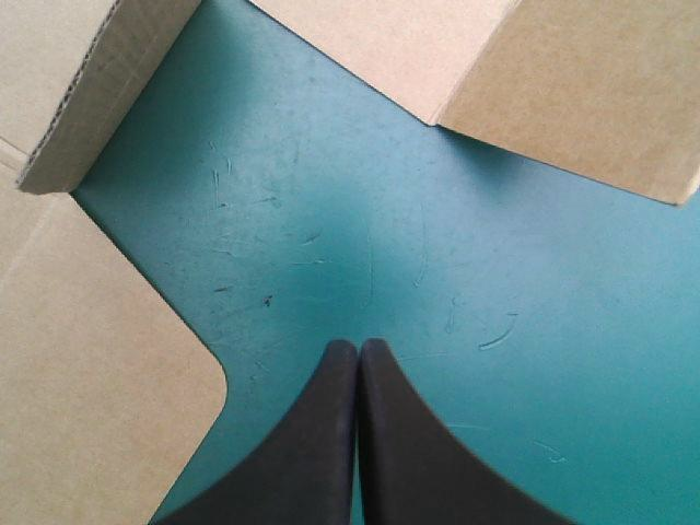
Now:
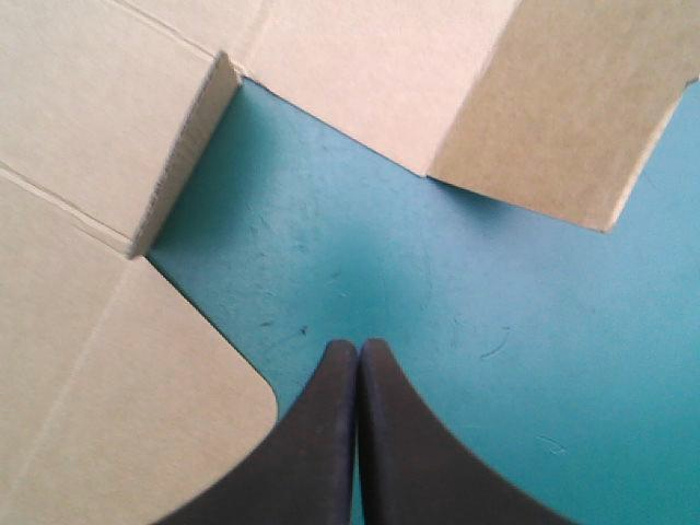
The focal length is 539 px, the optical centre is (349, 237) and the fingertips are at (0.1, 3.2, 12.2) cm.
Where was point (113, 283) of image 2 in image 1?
[28, 226]
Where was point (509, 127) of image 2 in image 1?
[549, 68]
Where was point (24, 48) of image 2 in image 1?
out of view
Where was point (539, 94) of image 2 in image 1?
[593, 29]
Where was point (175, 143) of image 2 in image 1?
[98, 30]
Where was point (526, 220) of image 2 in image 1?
[551, 188]
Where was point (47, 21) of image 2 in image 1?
out of view
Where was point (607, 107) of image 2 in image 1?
[688, 47]
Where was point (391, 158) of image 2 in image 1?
[394, 99]
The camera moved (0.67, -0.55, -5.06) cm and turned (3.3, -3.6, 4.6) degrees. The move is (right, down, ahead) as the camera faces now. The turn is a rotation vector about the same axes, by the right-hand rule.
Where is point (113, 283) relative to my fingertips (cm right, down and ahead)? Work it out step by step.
Same point in image 1: (28, 226)
Lens distortion: small
With the camera's turn undone = (28, 226) rotated by (-3.3, 3.6, -4.6) degrees = (73, 281)
Shift in x = 73 - 113 = -40 px
Pixels from centre = 73 - 349 = -276 px
Depth = (focal length * move right - pixels from centre * move ahead) / shift = (539 * 0.67 - (-276) * (-5.06)) / (-40) = (361.13 - 1396.56) / (-40) = -1035.43 / (-40) = 25.9 cm
Right of the camera = (x - centre x) * depth / focal length = (113 - 349) * 25.9 / 539 = -11.3 cm
Down from the camera = (y - centre y) * depth / focal length = (283 - 237) * 25.9 / 539 = 2.2 cm
From the fingertips = (right, down, depth) - fingertips = (-11.3, 2.2, 25.9) - (0.1, 3.2, 12.2) = (-11.4, -1.0, 13.7) cm
Between the fingers? no
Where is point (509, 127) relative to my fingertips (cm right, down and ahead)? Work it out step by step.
Same point in image 1: (549, 68)
Lens distortion: small
With the camera's turn undone = (549, 68) rotated by (-3.3, 3.6, -4.6) degrees = (571, 81)
Shift in x = 571 - 509 = 62 px
Pixels from centre = 571 - 349 = 222 px
Depth = (focal length * move right - pixels from centre * move ahead) / shift = (539 * 0.67 - 222 * (-5.06)) / 62 = (361.13 - (-1123.32)) / 62 = 1484.45 / 62 = 23.9 cm
Right of the camera = (x - centre x) * depth / focal length = (509 - 349) * 23.9 / 539 = 7.1 cm
Down from the camera = (y - centre y) * depth / focal length = (127 - 237) * 23.9 / 539 = -4.9 cm
From the fingertips = (right, down, depth) - fingertips = (7.1, -4.9, 23.9) - (0.1, 3.2, 12.2) = (7.0, -8.1, 11.7) cm
Between the fingers? no
